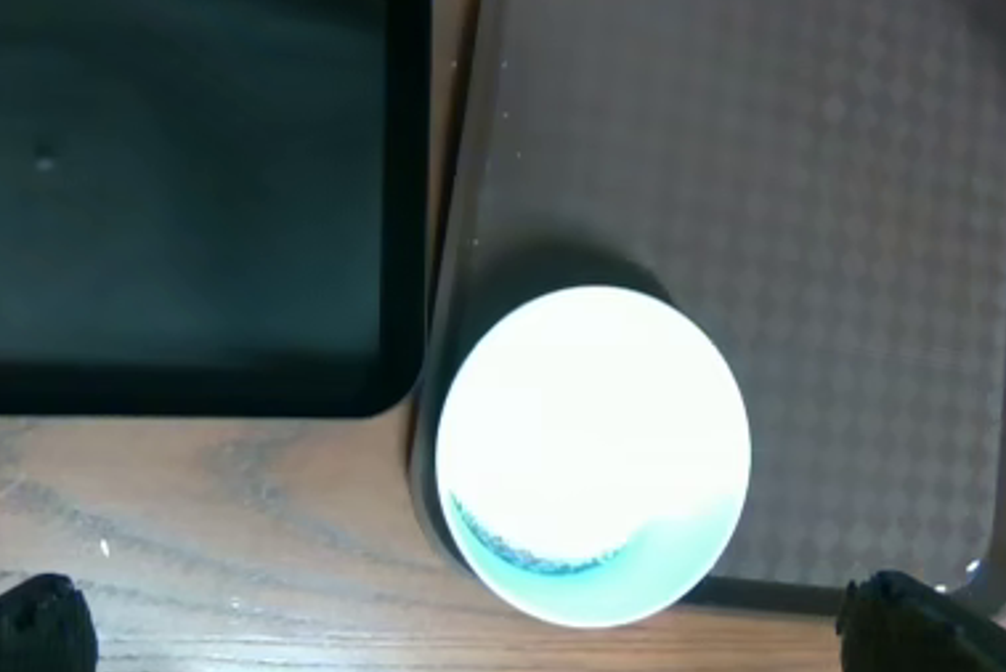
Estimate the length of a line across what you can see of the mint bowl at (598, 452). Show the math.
Actual size ≈ 12.4 cm
Edge pixels: (591, 285), (591, 628)
Size in the image = 628 − 285 = 343 px
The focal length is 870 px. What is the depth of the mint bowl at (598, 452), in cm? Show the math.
Distance = focal length × actual size / size in the image = 870 × 12.4 / 343 = 31.5 cm
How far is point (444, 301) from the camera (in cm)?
33.6
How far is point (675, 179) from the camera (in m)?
0.372
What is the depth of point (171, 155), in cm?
32.0
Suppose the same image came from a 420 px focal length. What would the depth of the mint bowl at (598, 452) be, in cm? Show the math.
Distance = focal length × actual size / size in the image = 420 × 12.4 / 343 = 15.2 cm
